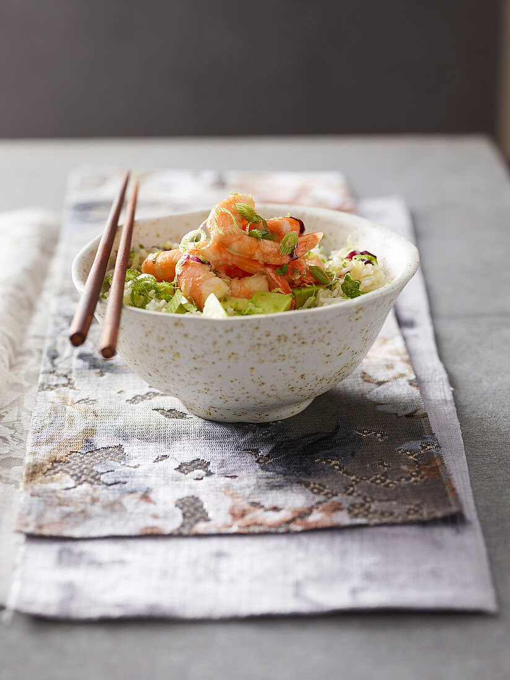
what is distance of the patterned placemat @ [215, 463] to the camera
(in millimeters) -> 489 mm
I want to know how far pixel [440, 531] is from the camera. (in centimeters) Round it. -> 44 cm
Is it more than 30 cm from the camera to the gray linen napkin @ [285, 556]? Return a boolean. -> true
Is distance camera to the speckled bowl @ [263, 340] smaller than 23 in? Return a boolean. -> true
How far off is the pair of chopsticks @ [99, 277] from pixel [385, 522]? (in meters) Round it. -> 0.17 m
